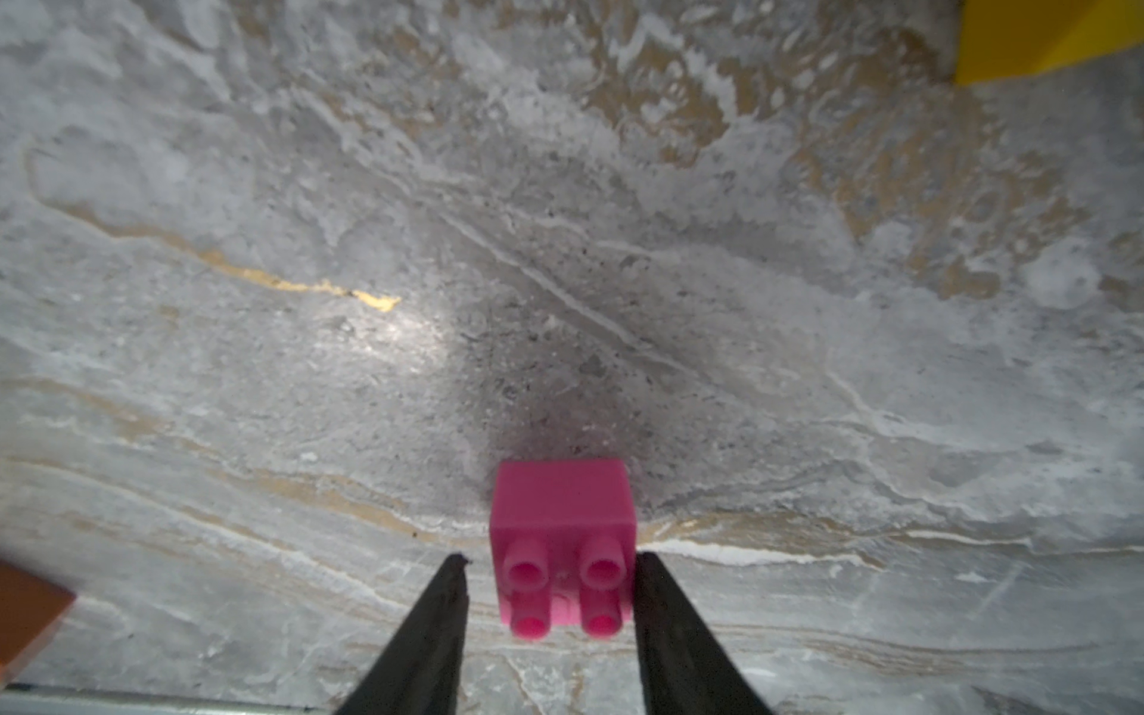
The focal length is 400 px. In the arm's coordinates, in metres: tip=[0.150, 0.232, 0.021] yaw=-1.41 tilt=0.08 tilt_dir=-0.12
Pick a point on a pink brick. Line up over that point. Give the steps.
Pink brick: pixel (560, 501)
Spot straight below the gripper: (557, 578)
Offset right in the image ≈ 0.001 m
Offset up in the image ≈ 0.020 m
Image right, in the arm's axes = (cos(yaw), sin(yaw)) = (cos(-1.41), sin(-1.41)) = (0.160, -0.987)
Image up, in the arm's axes = (-sin(yaw), cos(yaw)) = (0.987, 0.160)
Move = offset right × image right + offset up × image up = 0.001 × (0.160, -0.987) + 0.020 × (0.987, 0.160) = (0.020, 0.002) m
Goal = tip + move = (0.150, 0.232) + (0.020, 0.002) = (0.170, 0.234) m
Distance to move = √(0.020² + 0.002²) = 0.02010 m
Lined up before the move (within 0.02 m)? 0.02010 ≥ 0.02, so no
